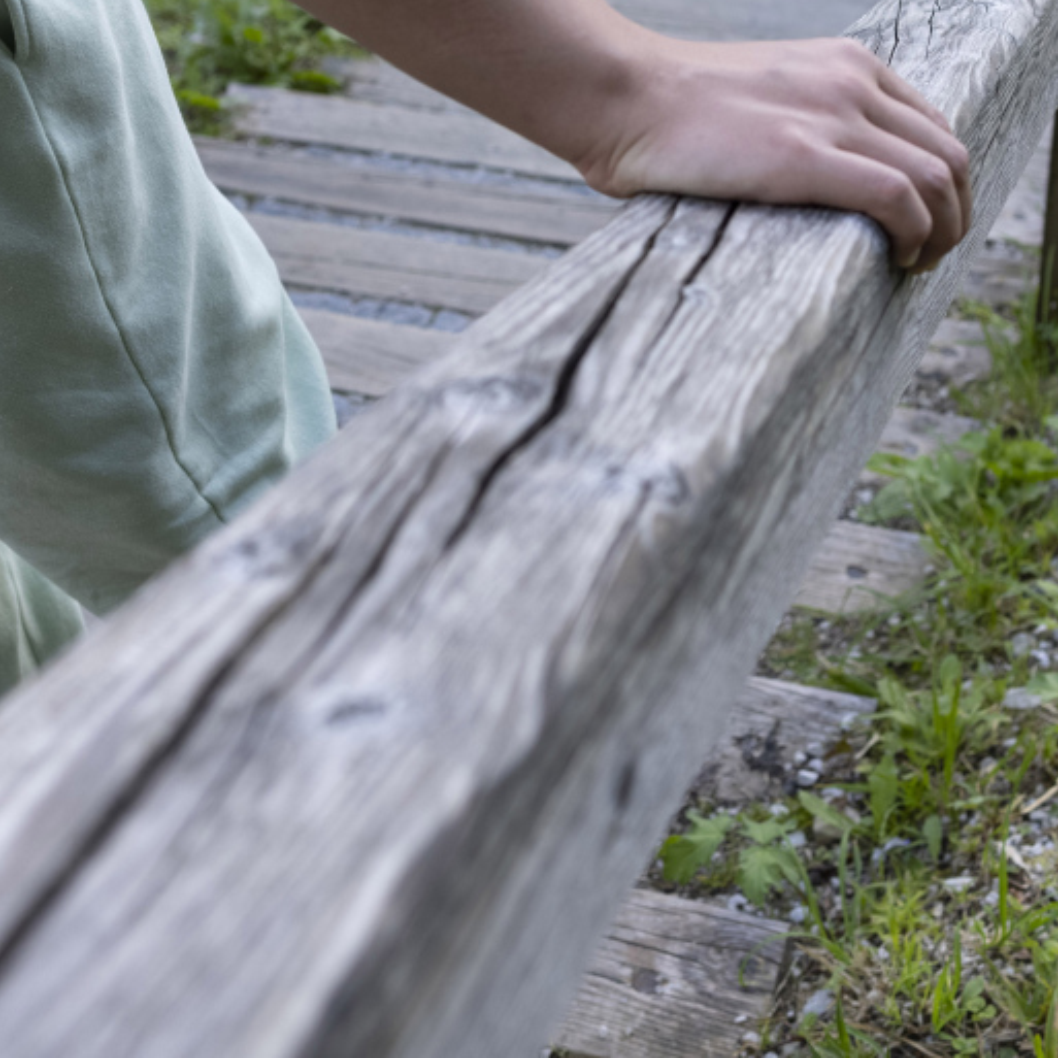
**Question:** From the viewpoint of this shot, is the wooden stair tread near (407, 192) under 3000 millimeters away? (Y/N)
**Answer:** N

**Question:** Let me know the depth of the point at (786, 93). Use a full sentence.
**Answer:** From the lens, the point at (786, 93) is about 256.8 centimeters away.

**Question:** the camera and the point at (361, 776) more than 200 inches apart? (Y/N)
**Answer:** N

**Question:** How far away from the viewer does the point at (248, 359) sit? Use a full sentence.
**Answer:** The point at (248, 359) appears at a camera distance of 287.5 centimeters.

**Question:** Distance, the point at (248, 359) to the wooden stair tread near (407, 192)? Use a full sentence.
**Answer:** The straight-line distance between the point at (248, 359) and the wooden stair tread near (407, 192) is 177.8 centimeters.

